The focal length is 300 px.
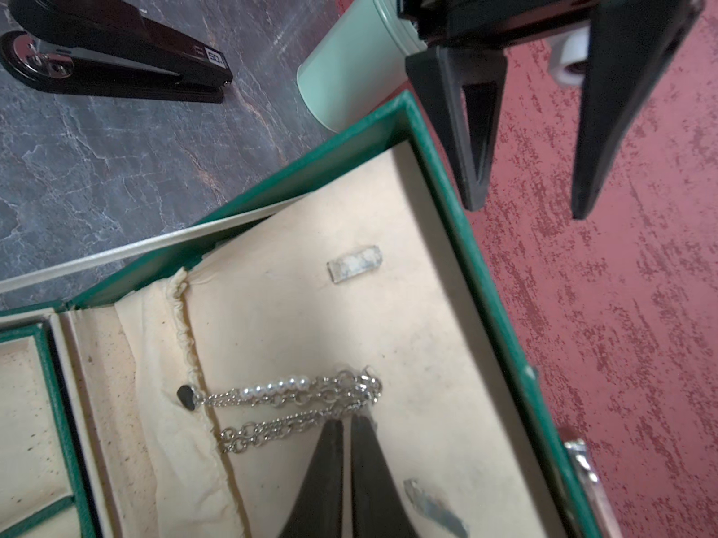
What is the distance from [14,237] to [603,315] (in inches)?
22.90

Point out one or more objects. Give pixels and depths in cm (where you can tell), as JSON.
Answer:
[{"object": "jewelry box", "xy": [291, 316], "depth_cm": 12.2}, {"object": "table", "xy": [10, 176], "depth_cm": 16.5}, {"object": "jewelry chain", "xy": [293, 394]}, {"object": "stapler", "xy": [113, 61], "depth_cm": 20.6}]

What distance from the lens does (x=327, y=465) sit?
74 mm

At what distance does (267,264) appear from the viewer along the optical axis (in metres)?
0.123

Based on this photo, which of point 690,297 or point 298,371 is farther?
point 690,297

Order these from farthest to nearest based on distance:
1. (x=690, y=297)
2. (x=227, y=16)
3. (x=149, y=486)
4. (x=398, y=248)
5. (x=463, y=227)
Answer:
1. (x=690, y=297)
2. (x=227, y=16)
3. (x=149, y=486)
4. (x=398, y=248)
5. (x=463, y=227)

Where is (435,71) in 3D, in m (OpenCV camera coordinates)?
(0.033, -0.079, 0.131)

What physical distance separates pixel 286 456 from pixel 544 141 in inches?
18.83

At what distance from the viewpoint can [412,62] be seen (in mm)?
134

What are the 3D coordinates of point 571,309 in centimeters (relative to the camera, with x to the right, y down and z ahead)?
(29.4, 5.2, 43.7)

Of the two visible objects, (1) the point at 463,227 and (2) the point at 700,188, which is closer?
(1) the point at 463,227

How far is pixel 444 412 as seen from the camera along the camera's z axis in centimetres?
10.7

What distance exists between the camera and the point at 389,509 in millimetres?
64

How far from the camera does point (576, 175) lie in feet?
0.403

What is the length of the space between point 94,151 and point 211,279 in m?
0.162

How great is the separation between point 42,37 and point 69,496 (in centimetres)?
22.7

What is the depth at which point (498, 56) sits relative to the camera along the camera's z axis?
160 millimetres

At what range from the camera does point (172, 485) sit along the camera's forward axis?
0.413ft
